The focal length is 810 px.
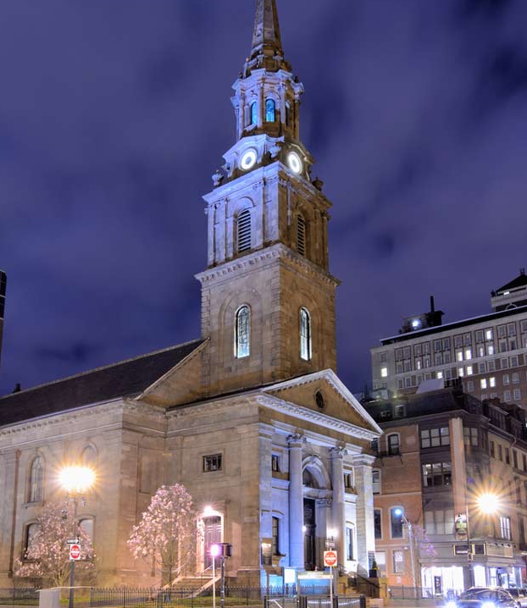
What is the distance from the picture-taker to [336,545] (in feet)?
167

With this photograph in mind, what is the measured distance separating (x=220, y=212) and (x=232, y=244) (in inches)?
118

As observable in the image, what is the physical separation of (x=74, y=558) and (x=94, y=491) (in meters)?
14.5

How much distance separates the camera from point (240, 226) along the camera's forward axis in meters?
57.5

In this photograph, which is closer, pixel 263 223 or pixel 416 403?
pixel 263 223

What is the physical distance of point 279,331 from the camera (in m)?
51.8

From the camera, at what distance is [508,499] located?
3022 inches

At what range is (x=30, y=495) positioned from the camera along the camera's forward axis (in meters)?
54.9

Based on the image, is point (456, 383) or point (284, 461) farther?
point (456, 383)

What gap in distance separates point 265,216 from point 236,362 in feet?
33.8

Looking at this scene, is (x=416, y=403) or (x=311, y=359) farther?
(x=416, y=403)

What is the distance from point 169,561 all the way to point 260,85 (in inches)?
1420

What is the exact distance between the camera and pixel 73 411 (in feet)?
168

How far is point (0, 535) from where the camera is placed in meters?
55.7

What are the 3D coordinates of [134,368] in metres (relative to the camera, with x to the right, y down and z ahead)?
(-9.39, 4.71, 58.68)

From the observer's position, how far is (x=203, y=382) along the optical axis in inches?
2148

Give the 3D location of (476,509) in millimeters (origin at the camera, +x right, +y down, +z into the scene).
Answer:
(17877, 17263, 68946)

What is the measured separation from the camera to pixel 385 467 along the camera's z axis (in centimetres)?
7244

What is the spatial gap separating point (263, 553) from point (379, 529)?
2951 cm

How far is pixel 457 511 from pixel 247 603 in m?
31.8

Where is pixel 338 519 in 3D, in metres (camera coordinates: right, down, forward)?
(4.76, 13.73, 51.91)
